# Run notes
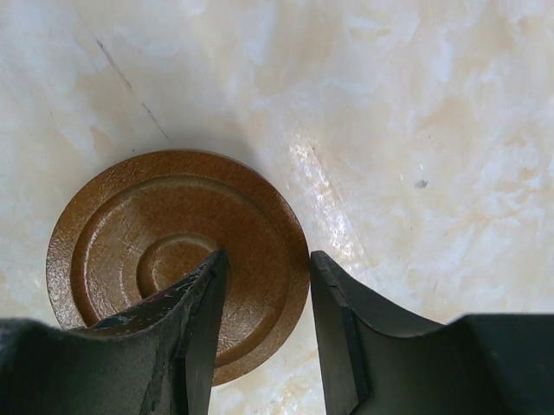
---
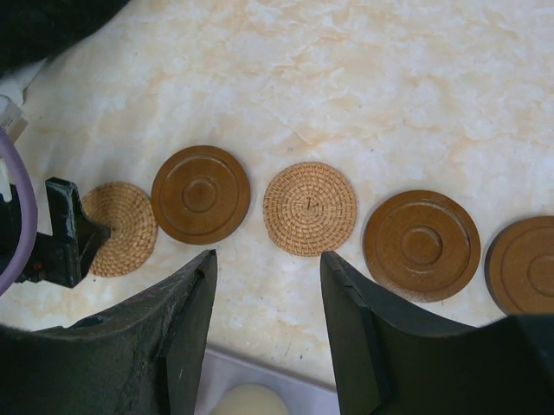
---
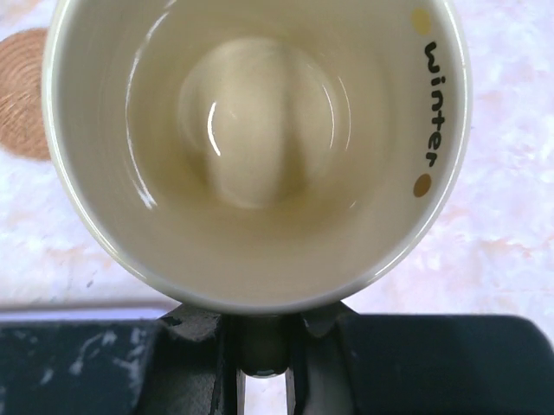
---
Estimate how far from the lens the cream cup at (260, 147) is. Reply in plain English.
That's 144 millimeters.
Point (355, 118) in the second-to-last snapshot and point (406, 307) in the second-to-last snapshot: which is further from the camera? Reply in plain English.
It would be point (355, 118) in the second-to-last snapshot.
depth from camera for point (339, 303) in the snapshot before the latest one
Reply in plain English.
Maybe 107 millimeters.
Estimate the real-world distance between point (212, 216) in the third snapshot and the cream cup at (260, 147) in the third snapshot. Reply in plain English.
My estimate is 41 millimeters.
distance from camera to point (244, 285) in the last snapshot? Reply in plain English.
Roughly 84 millimeters.
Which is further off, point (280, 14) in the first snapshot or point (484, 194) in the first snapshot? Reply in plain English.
Point (484, 194) in the first snapshot is the farther one.
